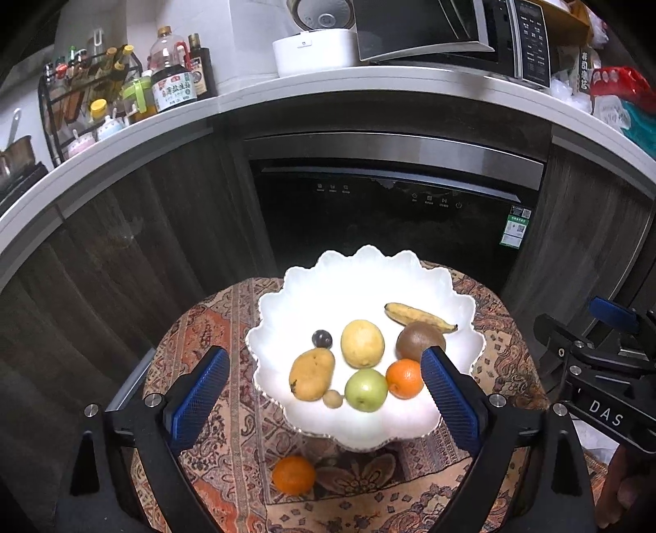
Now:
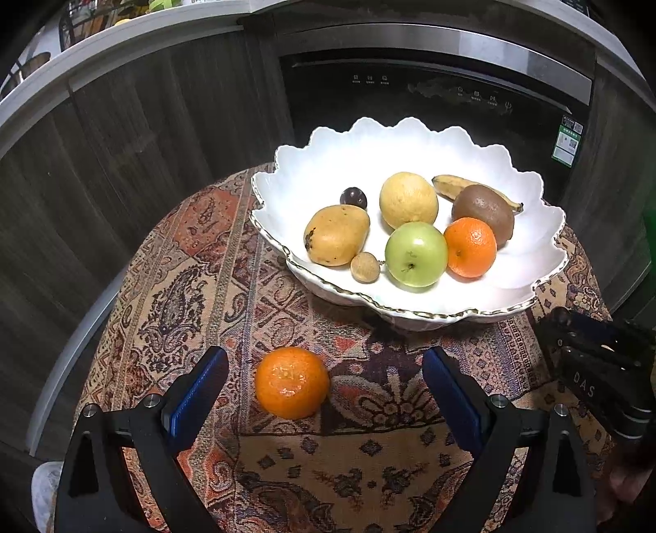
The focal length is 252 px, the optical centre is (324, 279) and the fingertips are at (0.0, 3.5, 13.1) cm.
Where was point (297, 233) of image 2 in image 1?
[283, 378]
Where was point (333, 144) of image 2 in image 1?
[303, 281]
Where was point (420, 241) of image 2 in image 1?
[367, 387]
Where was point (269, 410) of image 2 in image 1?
[283, 491]
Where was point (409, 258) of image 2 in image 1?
[359, 399]
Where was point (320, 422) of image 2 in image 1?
[313, 494]
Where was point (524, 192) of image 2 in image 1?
[459, 313]
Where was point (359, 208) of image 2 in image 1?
[326, 350]
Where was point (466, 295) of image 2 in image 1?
[403, 409]
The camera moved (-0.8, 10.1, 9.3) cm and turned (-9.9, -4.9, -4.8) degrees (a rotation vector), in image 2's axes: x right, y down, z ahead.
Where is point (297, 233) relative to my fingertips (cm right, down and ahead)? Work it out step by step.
Same point in image 1: (283, 378)
Lens distortion: too large to triangulate
Depth by eye ~ 20.3 cm
Right of the camera = (x - centre x) * depth / focal length = (297 - 324) * 20.3 / 252 = -2.2 cm
Down from the camera = (y - centre y) * depth / focal length = (233 - 279) * 20.3 / 252 = -3.7 cm
Offset = (right, down, depth) - fingertips = (-2.2, -3.7, 20.3) - (0.0, 3.5, 13.1) = (-2.2, -7.2, 7.2) cm
Would the fingertips close on that exact spot? no
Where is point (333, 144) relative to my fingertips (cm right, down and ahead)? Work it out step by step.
Same point in image 1: (303, 281)
Lens distortion: too large to triangulate
Depth by eye ~ 26.9 cm
Right of the camera ~ 1.0 cm
Down from the camera ~ -16.0 cm
Offset = (right, down, depth) - fingertips = (1.0, -16.0, 26.9) - (0.0, 3.5, 13.1) = (1.0, -19.5, 13.8) cm
Would the fingertips close on that exact spot? no
